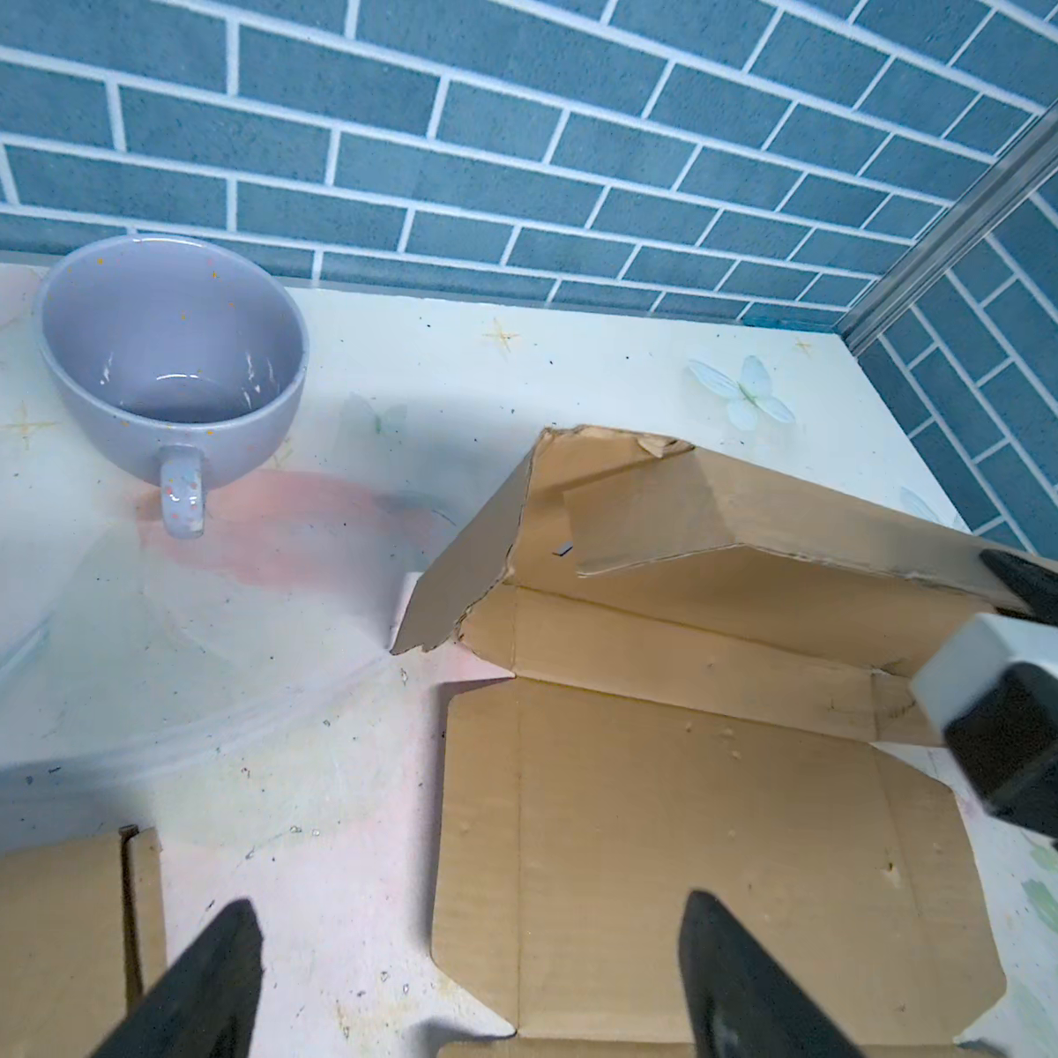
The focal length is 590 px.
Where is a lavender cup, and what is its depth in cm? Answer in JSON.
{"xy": [175, 366], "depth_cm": 34.6}
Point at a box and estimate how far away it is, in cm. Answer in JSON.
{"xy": [649, 823], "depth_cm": 33.1}
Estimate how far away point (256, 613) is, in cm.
31.2
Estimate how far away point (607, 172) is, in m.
0.465
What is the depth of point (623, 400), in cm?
49.6
